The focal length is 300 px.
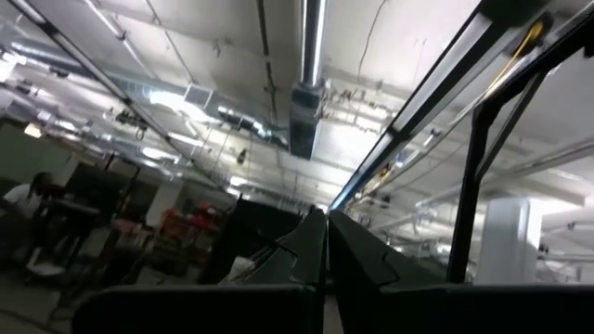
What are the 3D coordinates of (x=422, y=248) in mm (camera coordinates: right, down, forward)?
(1900, 1212, 4616)

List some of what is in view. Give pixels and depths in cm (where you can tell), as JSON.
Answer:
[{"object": "upright post", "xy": [469, 189], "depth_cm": 76.9}, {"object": "long ceiling duct", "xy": [308, 88], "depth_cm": 273.8}, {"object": "person", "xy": [26, 200]}, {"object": "dark frame bar", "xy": [444, 91], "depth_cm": 156.7}]

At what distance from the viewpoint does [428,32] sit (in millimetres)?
2009

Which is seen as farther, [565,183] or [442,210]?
[442,210]

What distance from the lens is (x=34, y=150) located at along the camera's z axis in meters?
4.237

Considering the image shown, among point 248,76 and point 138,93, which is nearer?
point 248,76

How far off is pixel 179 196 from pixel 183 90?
167.7cm

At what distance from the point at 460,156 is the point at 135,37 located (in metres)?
3.774

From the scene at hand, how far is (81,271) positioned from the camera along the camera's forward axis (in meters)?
3.298

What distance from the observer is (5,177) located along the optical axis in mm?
3995

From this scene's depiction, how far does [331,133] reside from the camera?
3.678m

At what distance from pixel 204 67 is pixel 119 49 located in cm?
107.5

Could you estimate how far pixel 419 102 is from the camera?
175.4cm

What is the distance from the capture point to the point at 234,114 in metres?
3.936

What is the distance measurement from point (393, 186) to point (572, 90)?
9.165 feet

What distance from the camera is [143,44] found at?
3279 millimetres

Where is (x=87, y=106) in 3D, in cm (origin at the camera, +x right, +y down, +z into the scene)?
(-333.8, -100.0, 468.8)

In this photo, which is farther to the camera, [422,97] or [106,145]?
[106,145]
